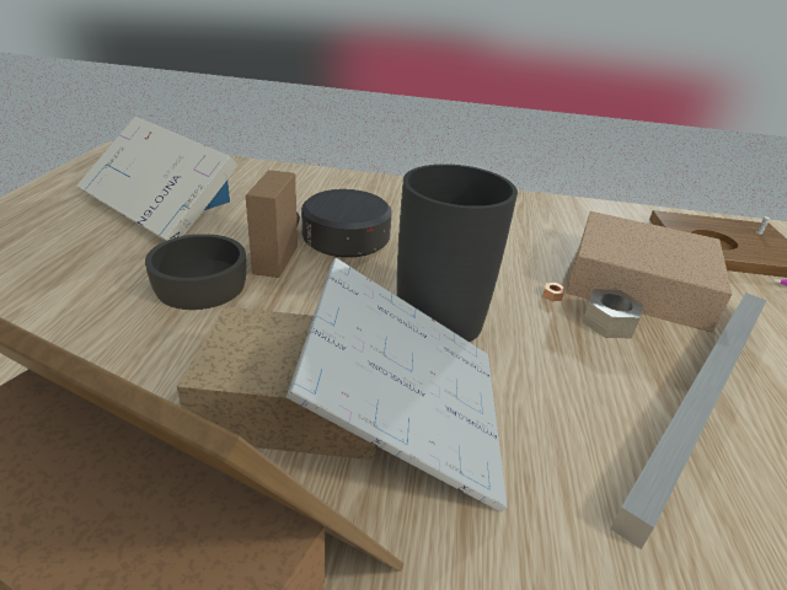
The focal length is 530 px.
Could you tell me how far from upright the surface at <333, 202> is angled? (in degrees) 90
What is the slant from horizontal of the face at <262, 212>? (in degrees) 90
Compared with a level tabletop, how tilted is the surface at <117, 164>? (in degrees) 38
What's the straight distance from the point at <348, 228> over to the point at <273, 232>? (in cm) 7.1
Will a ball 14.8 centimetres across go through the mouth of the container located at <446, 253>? no
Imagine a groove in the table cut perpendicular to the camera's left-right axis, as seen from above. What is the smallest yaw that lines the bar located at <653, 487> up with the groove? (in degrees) 38
